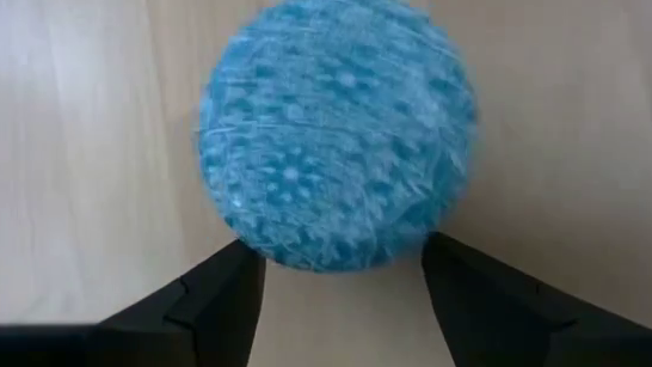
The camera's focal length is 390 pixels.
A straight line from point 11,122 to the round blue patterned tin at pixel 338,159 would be 147 mm long.
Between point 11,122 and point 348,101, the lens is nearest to point 348,101.
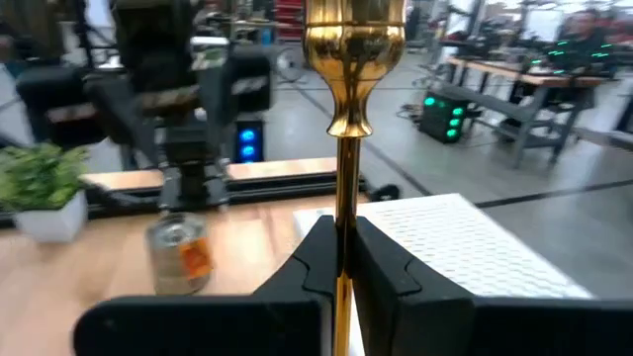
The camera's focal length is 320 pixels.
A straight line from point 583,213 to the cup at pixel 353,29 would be 2948 mm long.
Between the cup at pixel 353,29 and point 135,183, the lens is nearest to the cup at pixel 353,29.
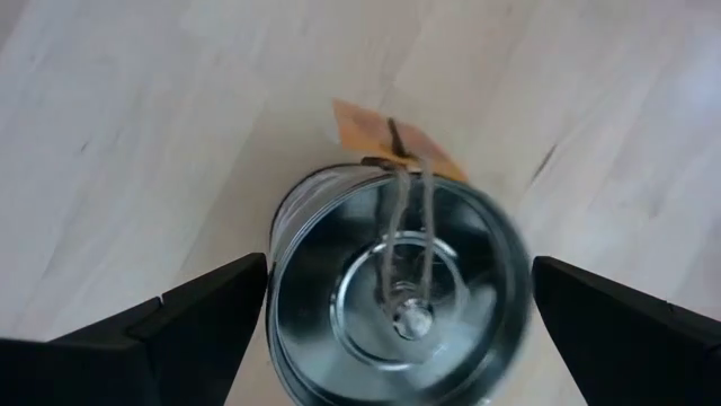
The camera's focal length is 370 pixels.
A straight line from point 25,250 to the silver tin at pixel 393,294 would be 156 mm long.
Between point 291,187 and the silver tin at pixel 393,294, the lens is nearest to the silver tin at pixel 393,294.
